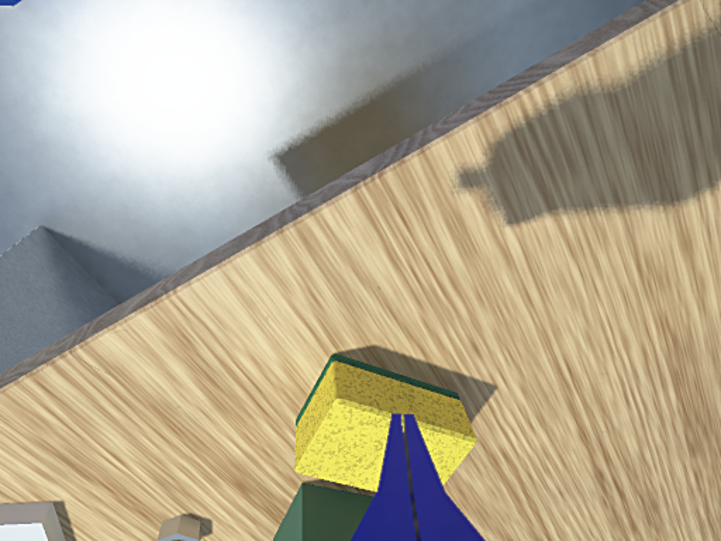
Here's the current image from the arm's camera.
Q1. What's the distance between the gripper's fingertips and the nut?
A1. 24.8 cm

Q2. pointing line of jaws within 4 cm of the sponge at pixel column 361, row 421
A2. no

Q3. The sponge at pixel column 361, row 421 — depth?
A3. 24.7 cm

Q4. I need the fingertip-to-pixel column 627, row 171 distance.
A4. 18.5 cm

